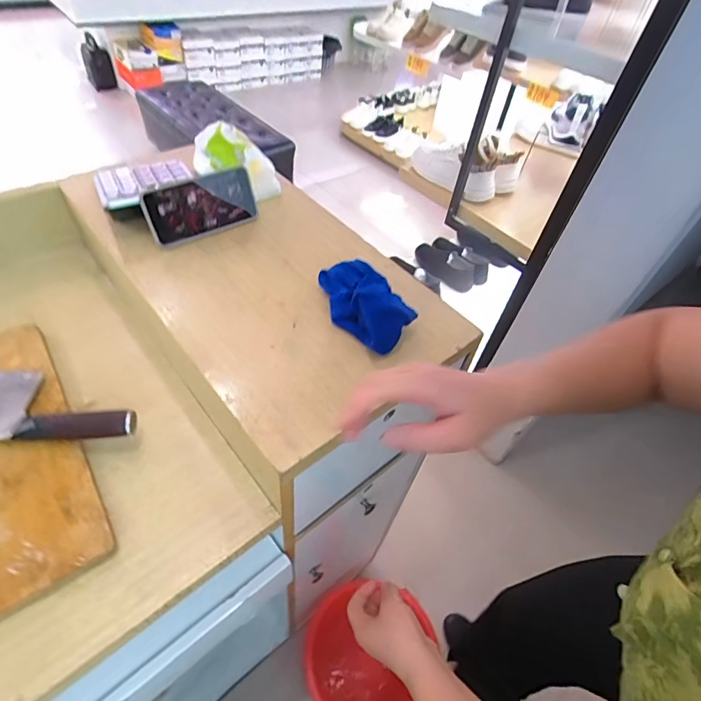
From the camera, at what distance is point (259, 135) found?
217.3 centimetres

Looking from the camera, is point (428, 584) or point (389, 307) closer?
point (389, 307)

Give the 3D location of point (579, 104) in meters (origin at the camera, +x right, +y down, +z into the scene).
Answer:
(0.571, -0.614, 1.079)

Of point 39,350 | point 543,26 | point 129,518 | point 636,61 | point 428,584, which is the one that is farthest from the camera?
point 428,584

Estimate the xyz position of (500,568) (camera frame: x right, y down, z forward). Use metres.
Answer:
(0.477, 0.693, 1.372)

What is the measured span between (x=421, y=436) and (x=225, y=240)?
40.7cm

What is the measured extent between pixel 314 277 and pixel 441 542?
1.154 m

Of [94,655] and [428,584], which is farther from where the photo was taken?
[428,584]

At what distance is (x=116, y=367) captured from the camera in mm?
554

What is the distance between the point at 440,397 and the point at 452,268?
1.350 m

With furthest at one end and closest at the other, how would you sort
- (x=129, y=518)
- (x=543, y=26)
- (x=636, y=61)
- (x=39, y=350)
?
(x=543, y=26) > (x=636, y=61) > (x=39, y=350) > (x=129, y=518)

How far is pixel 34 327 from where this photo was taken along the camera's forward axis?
56.6 centimetres

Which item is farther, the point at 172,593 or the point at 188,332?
the point at 188,332

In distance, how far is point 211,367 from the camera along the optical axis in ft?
1.487

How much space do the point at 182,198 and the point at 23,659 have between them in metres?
0.499

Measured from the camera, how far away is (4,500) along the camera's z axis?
421mm

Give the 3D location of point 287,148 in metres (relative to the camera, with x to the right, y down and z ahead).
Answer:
(-0.329, -1.055, 2.261)

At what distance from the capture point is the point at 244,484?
47.4 centimetres

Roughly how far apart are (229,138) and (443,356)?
0.457 metres

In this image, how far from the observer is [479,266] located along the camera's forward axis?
62.61 inches

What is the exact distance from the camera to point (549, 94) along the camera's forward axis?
1805 mm

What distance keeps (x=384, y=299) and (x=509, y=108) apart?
227.0cm

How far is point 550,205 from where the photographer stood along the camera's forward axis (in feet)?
4.212
